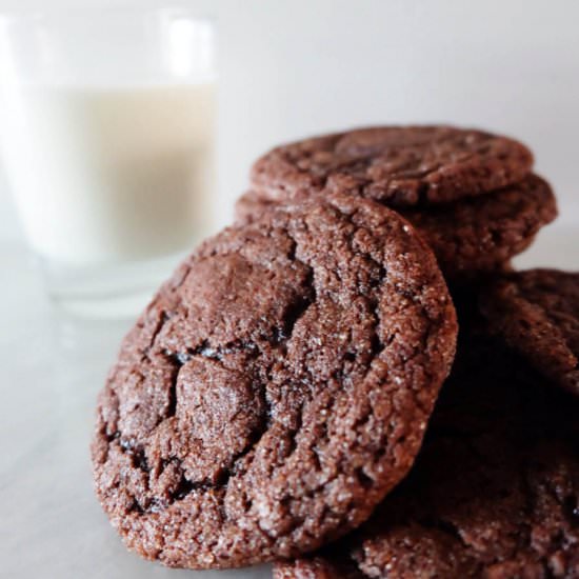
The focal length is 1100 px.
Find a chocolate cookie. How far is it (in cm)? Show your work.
Location: (273, 387)
Endpoints: (131, 545), (412, 230)
Size in the image = √((412 − 131)² + (545 − 230)²) = 422 px
True size ≈ 7.7 cm
Distance = focal length × true size / size in the image = 1100 × 7.7 / 422 = 20.1 cm
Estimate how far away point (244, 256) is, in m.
0.221
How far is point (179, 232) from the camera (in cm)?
29.4
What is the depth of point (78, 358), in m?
0.274
